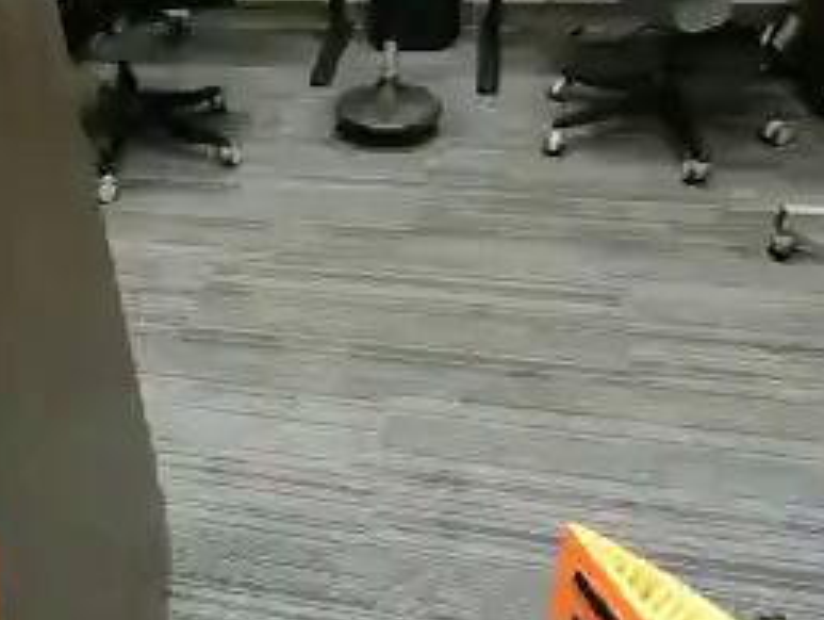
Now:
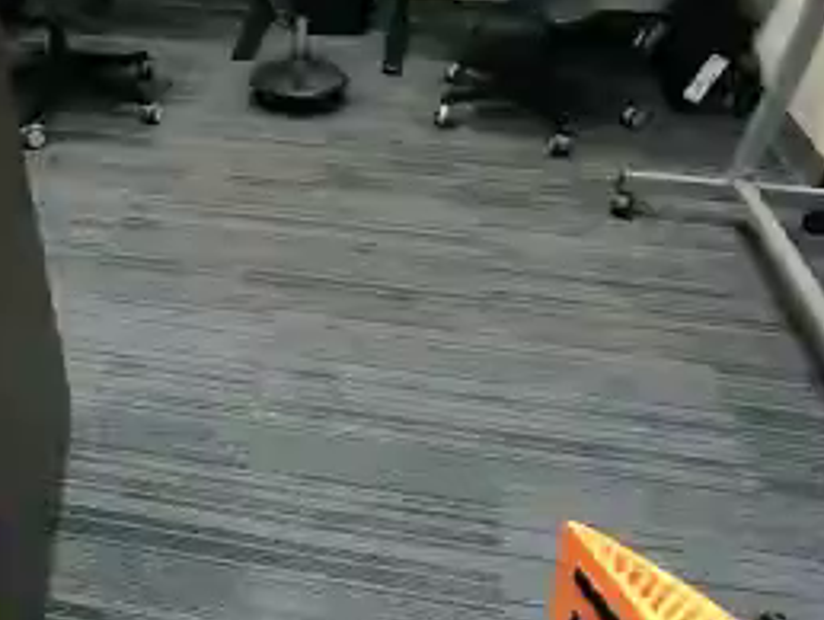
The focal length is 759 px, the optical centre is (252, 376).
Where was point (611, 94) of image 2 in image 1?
[744, 105]
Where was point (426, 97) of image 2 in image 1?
[530, 120]
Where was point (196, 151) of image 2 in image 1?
[279, 197]
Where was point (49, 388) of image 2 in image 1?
[144, 534]
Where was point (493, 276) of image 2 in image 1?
[637, 343]
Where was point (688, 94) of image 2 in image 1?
out of view
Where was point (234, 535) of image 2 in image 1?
out of view
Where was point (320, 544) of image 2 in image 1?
out of view
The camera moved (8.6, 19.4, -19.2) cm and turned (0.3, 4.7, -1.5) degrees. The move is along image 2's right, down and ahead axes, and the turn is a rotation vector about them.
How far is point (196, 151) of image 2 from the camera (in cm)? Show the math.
Match in image 1: (279, 197)
Lens distortion: small
Without the rotation = (279, 197) rotated by (-0.3, -4.7, 1.5) degrees = (221, 201)
Disparity in y = 201 - 151 = 50 px
Pixels from centre = 201 - 376 = -175 px
Depth = (focal length * move down - pixels from centre * move ahead) / disparity = (759 * 19.4 - (-175) * (-19.2)) / 50 = (14724.6 - 3360) / 50 = 11364.6 / 50 = 227.3 cm
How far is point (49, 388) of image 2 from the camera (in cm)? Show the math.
Match in image 1: (144, 534)
Lens distortion: small
Without the rotation = (144, 534) rotated by (-0.3, -4.7, 1.5) degrees = (75, 537)
Disparity in y = 537 - 388 = 149 px
Pixels from centre = 537 - 376 = 161 px
Depth = (focal length * move down - pixels from centre * move ahead) / disparity = (759 * 19.4 - 161 * (-19.2)) / 149 = (14724.6 - (-3091.2)) / 149 = 17815.8 / 149 = 119.6 cm
